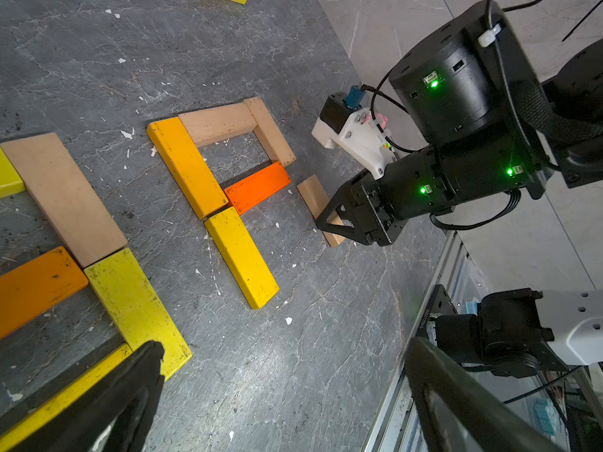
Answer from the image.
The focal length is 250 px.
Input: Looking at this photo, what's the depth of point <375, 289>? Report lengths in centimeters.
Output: 37.5
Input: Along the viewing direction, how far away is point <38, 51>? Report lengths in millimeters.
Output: 182
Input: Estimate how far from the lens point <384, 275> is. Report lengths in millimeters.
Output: 399
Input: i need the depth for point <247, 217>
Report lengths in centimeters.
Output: 26.7
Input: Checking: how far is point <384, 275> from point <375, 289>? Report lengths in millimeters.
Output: 35
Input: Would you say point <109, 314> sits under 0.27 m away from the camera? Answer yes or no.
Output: yes
